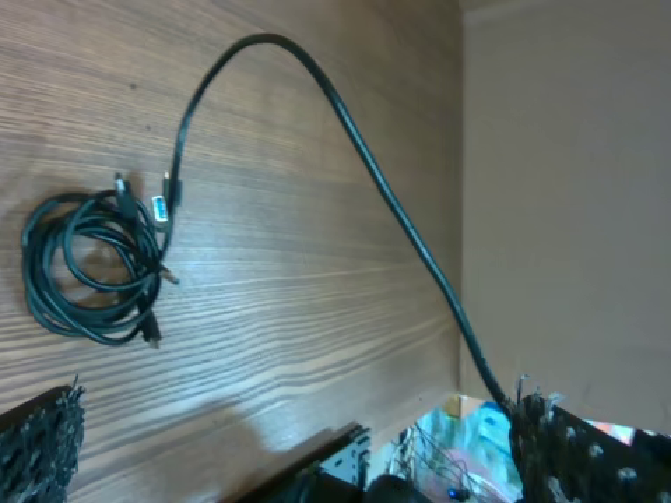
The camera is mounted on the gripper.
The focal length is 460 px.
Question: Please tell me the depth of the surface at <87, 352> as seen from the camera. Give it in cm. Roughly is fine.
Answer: 34 centimeters

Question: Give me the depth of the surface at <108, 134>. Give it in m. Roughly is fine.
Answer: 0.35 meters

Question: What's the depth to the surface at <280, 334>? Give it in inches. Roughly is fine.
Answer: 20 inches

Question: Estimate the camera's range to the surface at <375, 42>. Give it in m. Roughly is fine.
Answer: 0.67 meters

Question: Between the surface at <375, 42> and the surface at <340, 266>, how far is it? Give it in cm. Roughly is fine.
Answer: 33 centimeters

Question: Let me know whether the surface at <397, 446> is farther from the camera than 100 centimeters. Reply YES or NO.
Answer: NO

